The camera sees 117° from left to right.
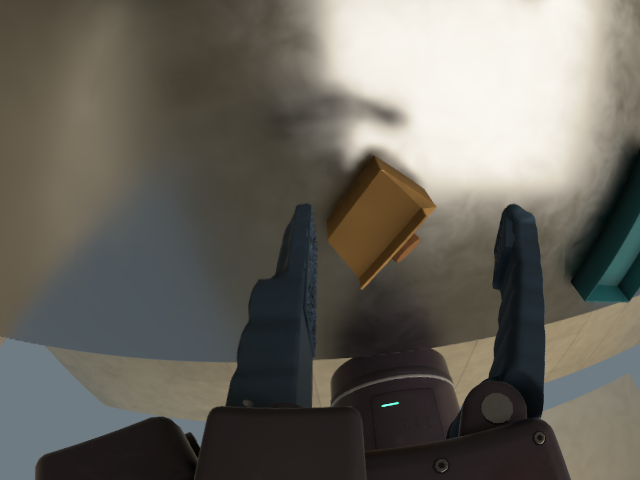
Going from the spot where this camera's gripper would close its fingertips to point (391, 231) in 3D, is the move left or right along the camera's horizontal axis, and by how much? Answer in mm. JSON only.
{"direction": "right", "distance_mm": 64}

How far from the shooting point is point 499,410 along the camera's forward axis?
7.4cm

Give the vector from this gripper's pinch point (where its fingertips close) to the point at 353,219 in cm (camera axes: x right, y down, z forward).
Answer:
(3.4, -1.0, 8.1)

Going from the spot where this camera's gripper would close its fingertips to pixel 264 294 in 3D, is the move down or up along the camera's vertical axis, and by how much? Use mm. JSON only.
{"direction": "down", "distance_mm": 31}

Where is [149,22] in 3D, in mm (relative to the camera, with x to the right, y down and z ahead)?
(-159, -203, 211)

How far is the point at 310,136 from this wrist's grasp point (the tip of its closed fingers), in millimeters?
121

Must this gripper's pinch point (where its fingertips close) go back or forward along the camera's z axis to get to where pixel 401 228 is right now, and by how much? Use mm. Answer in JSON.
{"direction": "forward", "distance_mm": 52}

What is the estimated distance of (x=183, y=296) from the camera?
405mm

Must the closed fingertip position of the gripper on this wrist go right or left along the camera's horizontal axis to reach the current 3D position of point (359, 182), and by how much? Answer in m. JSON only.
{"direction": "right", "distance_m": 0.041}

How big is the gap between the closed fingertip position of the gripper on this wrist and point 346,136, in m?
0.125

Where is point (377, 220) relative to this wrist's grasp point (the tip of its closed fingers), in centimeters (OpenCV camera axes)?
(5.3, -0.9, 6.5)

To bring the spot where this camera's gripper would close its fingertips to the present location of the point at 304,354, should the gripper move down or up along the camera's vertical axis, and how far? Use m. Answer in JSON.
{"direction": "down", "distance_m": 0.052}

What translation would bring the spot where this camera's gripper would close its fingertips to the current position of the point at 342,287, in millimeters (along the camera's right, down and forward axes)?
(32, 69, 192)

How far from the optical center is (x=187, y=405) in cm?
253.4

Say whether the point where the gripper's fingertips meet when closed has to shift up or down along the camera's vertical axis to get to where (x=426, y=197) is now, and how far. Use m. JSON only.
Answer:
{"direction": "up", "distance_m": 0.032}

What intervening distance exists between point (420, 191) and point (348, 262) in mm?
97

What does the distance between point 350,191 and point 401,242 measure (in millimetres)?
86

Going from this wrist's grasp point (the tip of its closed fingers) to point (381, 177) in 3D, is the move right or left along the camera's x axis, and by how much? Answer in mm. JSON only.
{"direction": "right", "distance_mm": 56}

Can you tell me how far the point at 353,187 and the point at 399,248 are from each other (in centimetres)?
8.7

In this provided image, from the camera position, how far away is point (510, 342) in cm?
9.4
